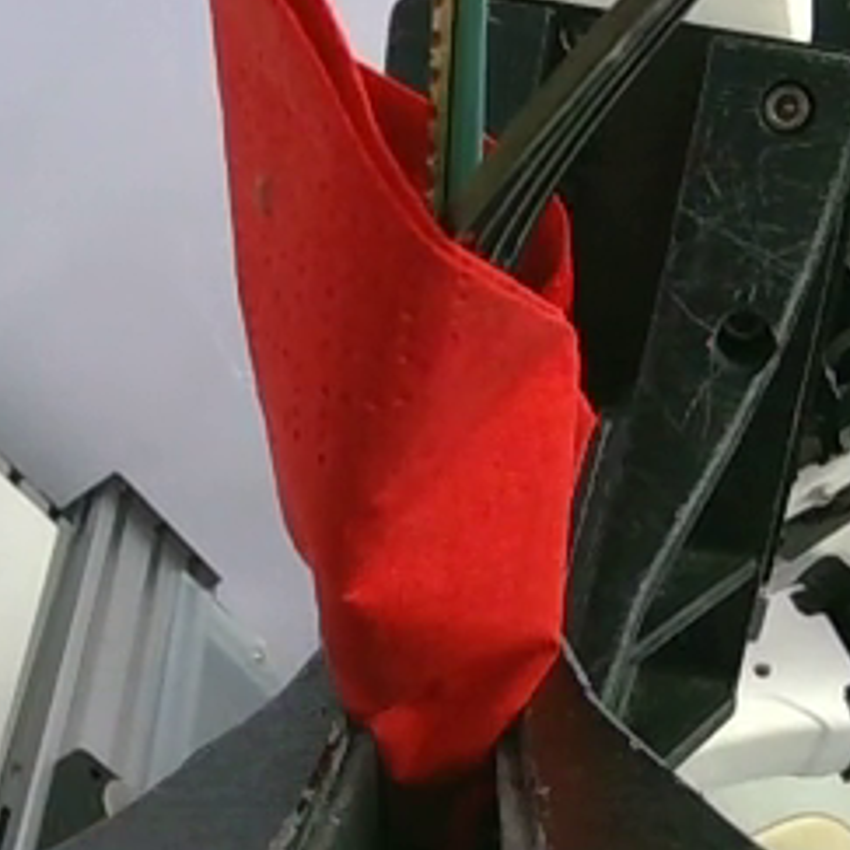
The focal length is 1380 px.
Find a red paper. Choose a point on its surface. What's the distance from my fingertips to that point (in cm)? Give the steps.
Where the fingertips would meet: pixel (464, 614), depth ≈ 14.9 cm
Red paper: pixel (414, 369), depth ≈ 9.9 cm
Forward = object depth - fingertip depth = 9.9 - 14.9 = -5.0 cm
Right of the fingertips ≈ -0.2 cm
Down from the fingertips ≈ -2.3 cm
Straight-line distance = sqrt(forward^2 + right^2 + down^2) = sqrt((-5.0)^2 + (-0.2)^2 + (-2.3)^2) = 5.5 cm
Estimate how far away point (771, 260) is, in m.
0.181
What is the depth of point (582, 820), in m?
0.084
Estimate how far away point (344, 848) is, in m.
0.081
